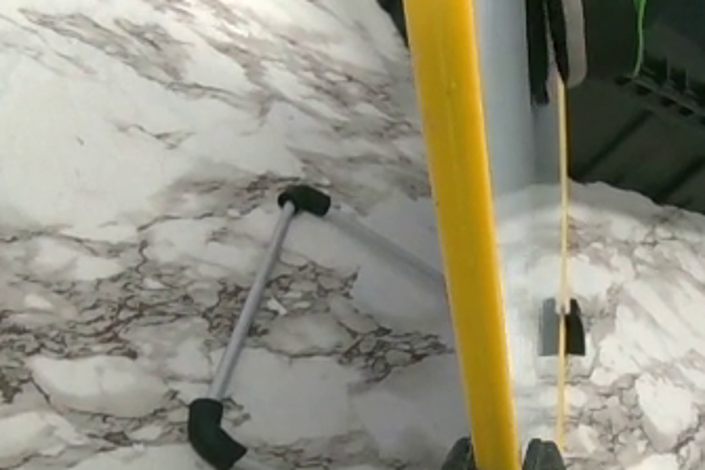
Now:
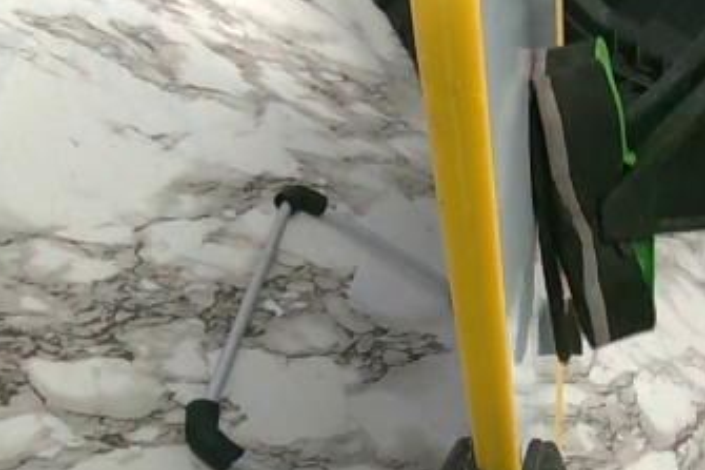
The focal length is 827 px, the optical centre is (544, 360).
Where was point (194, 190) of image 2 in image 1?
[198, 189]
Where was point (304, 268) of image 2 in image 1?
[307, 268]
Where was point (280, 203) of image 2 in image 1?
[284, 203]
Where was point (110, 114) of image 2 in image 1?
[115, 113]
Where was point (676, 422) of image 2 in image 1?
[677, 424]
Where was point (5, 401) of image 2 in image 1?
[8, 399]
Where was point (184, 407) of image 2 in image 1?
[187, 406]
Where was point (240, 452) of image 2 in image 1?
[243, 451]
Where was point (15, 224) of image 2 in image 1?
[20, 222]
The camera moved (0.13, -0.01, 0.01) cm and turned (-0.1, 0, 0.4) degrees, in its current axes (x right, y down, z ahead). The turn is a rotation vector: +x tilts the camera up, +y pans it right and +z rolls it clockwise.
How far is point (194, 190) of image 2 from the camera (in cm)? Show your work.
In image 1: (198, 189)
Lens distortion: small
Corrected for the turn = (198, 189) rotated by (0.1, 0, -0.4) degrees = (197, 190)
Parallax in x = 197 - 194 = 3 px, too small to triangulate
Estimated depth ≈ 33.4 cm
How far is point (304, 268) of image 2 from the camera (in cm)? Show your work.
In image 1: (307, 268)
Lens distortion: small
Corrected for the turn = (307, 268) rotated by (0.1, 0, -0.4) degrees = (306, 268)
Parallax in x = 306 - 304 = 2 px, too small to triangulate
Estimated depth ≈ 35.3 cm
